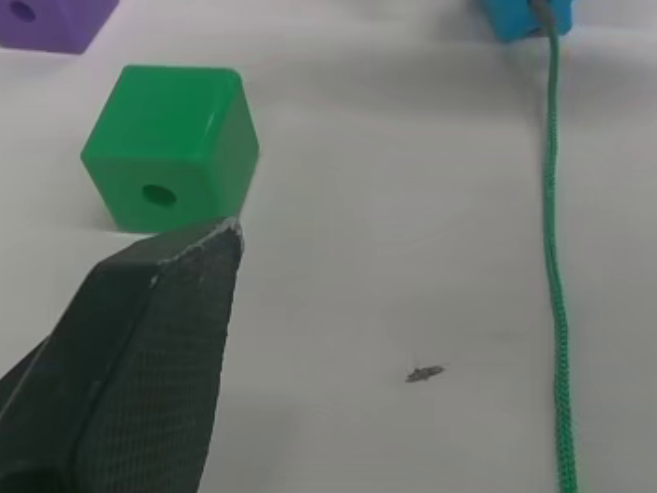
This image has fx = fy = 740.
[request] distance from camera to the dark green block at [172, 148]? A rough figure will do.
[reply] Around 161mm.
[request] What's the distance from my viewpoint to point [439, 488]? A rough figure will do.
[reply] Around 136mm.
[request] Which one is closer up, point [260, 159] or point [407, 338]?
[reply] Point [407, 338].
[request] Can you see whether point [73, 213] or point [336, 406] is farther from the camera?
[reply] Point [73, 213].
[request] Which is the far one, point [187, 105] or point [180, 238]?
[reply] Point [187, 105].
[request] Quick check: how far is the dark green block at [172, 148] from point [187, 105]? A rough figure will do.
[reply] Around 13mm.
